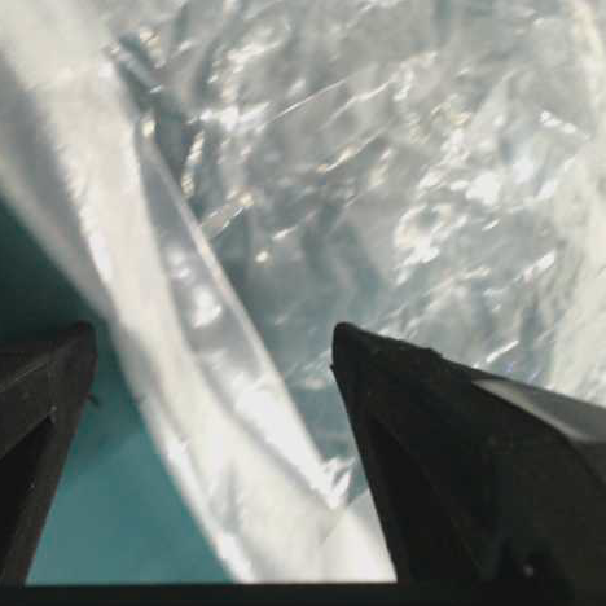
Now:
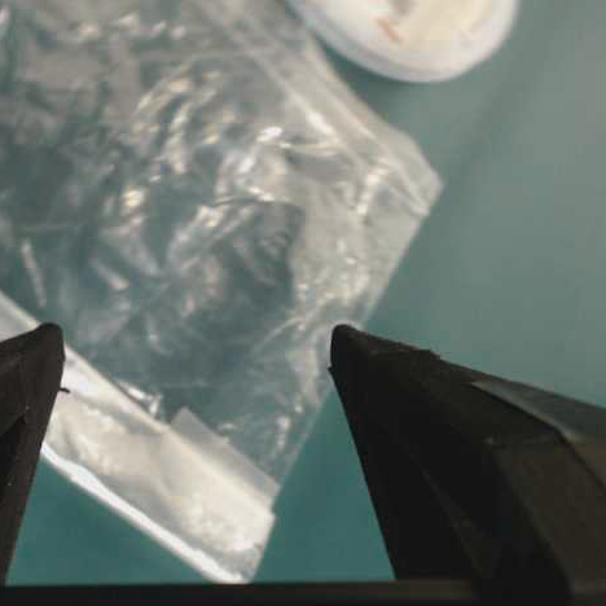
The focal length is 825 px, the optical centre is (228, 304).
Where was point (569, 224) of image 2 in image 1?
out of view
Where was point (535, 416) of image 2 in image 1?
on the gripper
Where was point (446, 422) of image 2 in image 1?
on the gripper
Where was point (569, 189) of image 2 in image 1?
out of view
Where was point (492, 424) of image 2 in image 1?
on the gripper
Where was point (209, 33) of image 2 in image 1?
out of view
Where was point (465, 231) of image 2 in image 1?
out of view
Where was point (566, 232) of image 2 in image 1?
out of view
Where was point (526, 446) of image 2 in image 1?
on the gripper
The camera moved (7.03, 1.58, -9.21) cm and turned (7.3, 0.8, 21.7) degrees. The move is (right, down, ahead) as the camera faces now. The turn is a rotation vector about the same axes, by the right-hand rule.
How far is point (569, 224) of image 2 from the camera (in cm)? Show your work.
In image 1: out of view, so can't triangulate
Depth by eye ≈ 43.3 cm
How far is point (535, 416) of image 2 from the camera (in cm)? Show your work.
In image 1: it moves with the camera, so can't triangulate
Depth by eye ≈ 9.3 cm
